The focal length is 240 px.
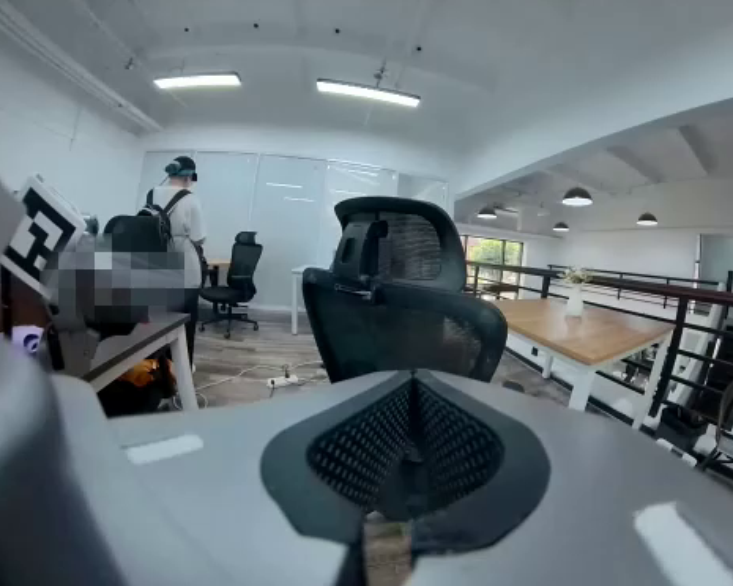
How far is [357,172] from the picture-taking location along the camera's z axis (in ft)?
11.558

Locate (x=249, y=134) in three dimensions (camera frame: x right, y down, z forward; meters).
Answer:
(-1.973, -2.418, 3.214)

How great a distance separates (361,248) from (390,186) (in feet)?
11.873

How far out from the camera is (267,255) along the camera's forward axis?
11.776 feet

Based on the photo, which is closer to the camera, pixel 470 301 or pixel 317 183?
pixel 470 301

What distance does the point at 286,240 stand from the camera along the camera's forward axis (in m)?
3.588

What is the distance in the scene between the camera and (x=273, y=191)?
343.3 centimetres

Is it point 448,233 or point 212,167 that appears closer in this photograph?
point 448,233

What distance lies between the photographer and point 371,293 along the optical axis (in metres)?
0.408

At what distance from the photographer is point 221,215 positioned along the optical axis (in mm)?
3400

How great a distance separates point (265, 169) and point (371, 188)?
169.9 centimetres

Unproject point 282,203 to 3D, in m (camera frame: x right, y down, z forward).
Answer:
(-1.319, -1.324, 3.486)

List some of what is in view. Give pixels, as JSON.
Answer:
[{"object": "chair", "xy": [404, 304]}]

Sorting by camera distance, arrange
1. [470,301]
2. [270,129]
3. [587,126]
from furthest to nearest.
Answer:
[270,129]
[587,126]
[470,301]

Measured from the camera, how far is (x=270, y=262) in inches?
142.07

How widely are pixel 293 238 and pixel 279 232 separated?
24.0 cm

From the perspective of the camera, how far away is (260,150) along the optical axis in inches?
129.47

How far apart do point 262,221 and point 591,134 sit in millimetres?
4178
